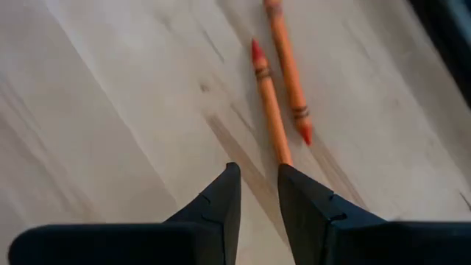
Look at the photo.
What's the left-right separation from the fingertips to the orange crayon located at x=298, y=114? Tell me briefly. From here, 2.3 centimeters right.
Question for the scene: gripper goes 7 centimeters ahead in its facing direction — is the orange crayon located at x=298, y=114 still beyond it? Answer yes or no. no
